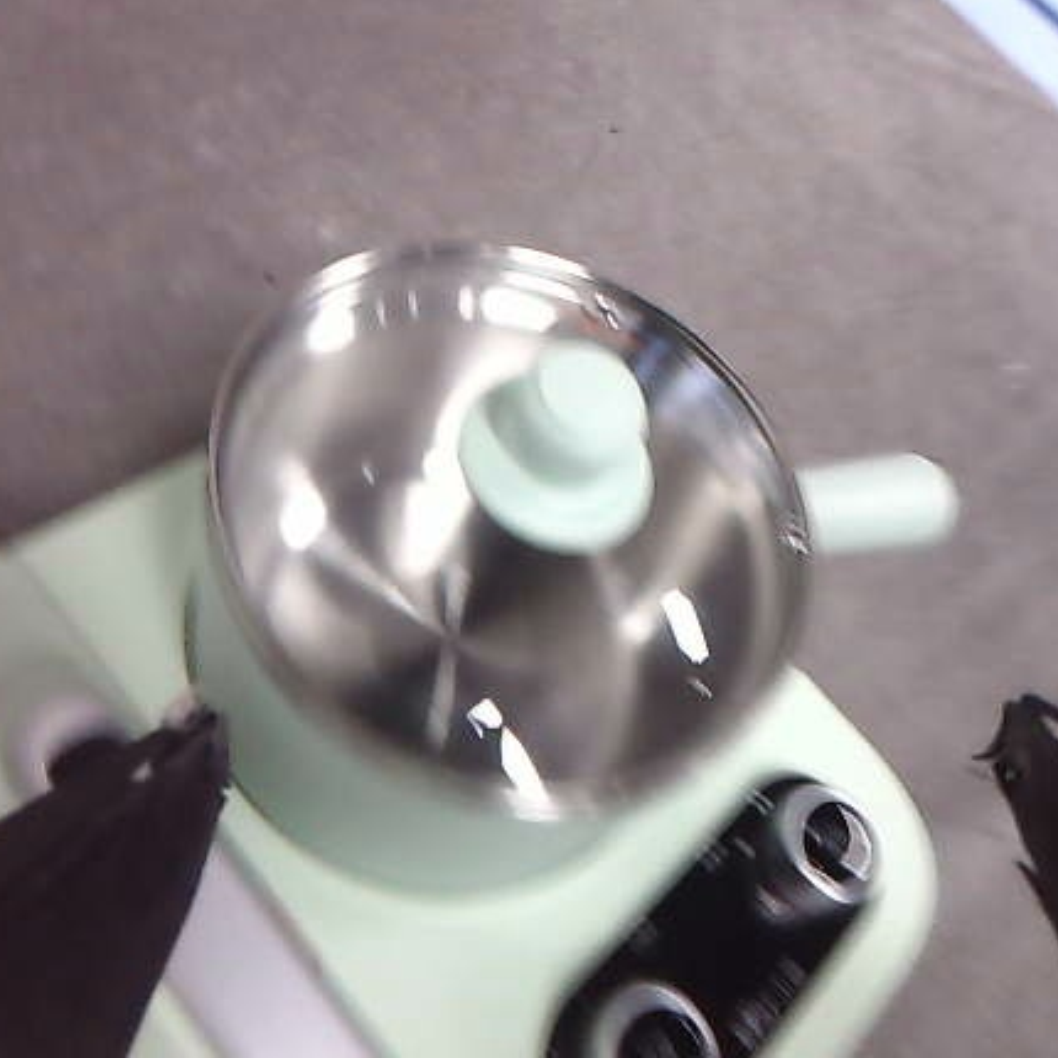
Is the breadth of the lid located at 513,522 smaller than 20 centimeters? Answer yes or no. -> yes
